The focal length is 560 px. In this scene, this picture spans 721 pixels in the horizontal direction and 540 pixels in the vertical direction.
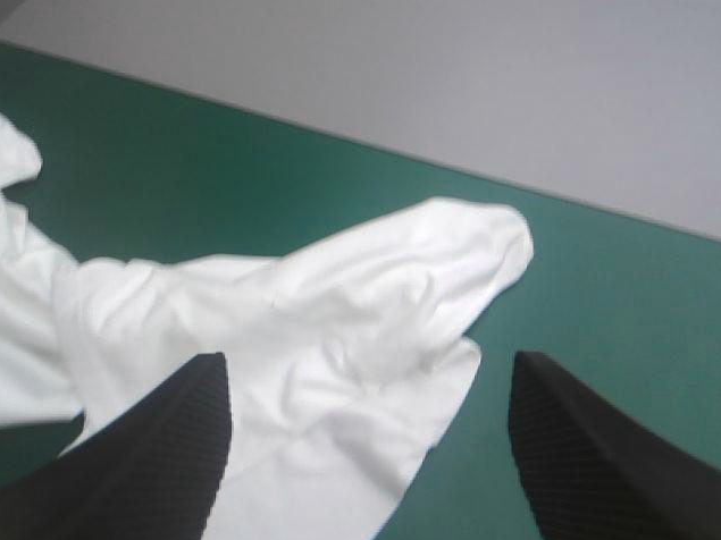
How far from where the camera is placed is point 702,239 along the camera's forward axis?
477 mm

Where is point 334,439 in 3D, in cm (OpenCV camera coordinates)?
(-1.8, 11.7, 39.5)

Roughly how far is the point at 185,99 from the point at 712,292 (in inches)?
19.60

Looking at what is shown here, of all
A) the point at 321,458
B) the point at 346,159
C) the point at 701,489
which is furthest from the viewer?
the point at 346,159

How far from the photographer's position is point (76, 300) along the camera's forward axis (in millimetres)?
424

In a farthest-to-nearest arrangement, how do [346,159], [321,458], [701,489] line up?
[346,159] > [321,458] > [701,489]

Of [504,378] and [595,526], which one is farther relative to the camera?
[504,378]

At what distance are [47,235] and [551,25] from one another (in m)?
0.55

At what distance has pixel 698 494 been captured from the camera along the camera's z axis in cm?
7.0

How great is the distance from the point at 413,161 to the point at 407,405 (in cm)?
22.5

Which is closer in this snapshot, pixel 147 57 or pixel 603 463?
pixel 603 463

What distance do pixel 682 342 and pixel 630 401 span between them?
0.220 feet

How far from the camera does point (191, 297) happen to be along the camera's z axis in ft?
1.39

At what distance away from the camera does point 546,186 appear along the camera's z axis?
19.89 inches

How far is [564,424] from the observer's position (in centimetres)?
9.4

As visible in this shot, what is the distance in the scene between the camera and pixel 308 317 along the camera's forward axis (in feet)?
1.39

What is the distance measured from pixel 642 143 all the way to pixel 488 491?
35.4cm

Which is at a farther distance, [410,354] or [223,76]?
[223,76]

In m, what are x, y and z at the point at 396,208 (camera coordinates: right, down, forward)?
(0.032, -0.054, 0.489)

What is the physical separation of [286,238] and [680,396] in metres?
0.32

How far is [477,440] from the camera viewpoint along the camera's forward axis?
400mm

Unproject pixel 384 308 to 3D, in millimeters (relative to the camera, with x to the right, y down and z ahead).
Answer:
(18, 29, 428)

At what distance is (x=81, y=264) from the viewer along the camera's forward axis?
454 mm
